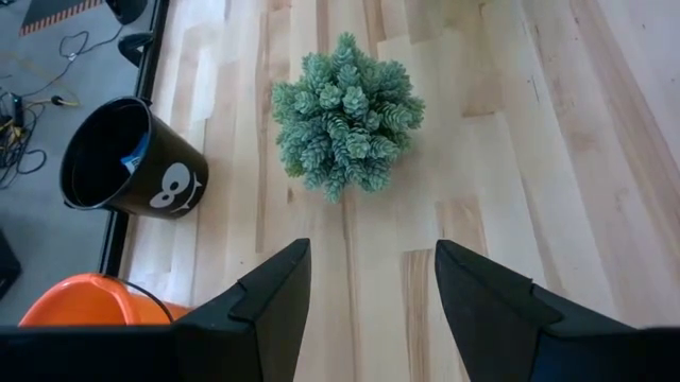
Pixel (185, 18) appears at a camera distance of 63 centimeters.
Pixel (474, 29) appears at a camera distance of 41 centimeters.
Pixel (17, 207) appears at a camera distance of 207 centimeters.
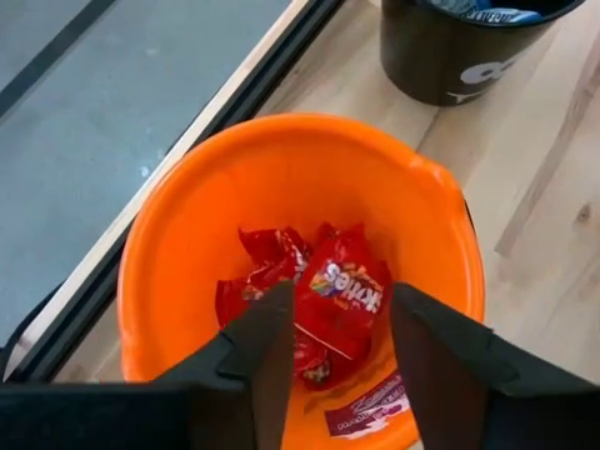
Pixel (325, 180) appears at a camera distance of 24 centimeters.
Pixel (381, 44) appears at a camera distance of 34 centimeters.
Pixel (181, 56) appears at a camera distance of 135 centimeters.
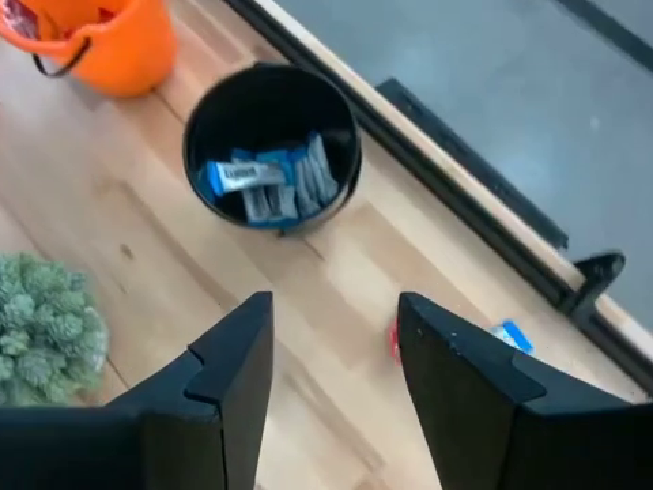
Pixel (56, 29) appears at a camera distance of 46 centimeters.
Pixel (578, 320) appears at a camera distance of 40 centimeters.
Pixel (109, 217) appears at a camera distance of 47 centimeters.
